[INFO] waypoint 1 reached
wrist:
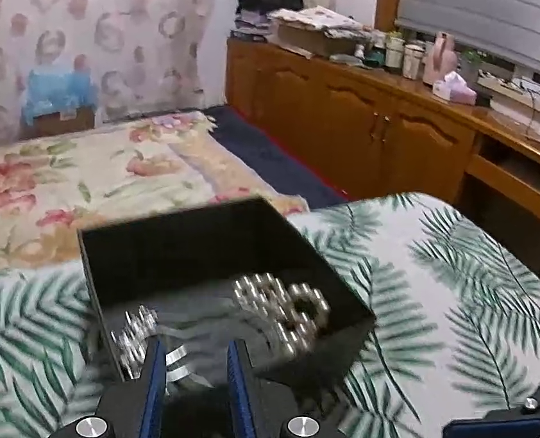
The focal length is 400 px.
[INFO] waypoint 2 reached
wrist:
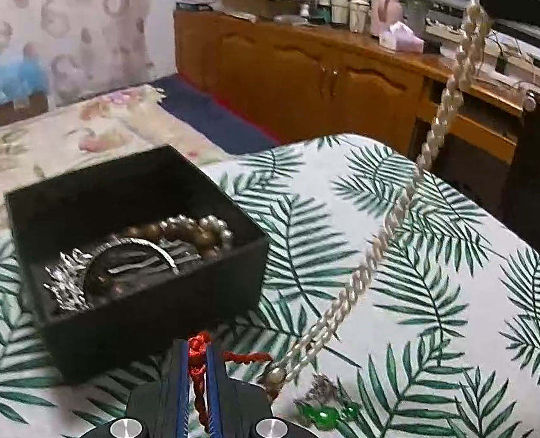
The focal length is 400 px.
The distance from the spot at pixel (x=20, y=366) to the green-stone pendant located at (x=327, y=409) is 0.17 metres.
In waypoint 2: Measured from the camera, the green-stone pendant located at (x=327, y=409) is 0.19 metres away.
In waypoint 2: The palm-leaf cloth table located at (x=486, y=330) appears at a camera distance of 0.25 metres.
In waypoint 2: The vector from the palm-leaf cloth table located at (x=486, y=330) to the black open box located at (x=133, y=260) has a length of 0.25 metres.
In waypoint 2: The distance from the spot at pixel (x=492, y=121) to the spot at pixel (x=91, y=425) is 1.35 metres.
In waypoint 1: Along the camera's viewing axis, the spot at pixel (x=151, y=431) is 0.07 metres out.
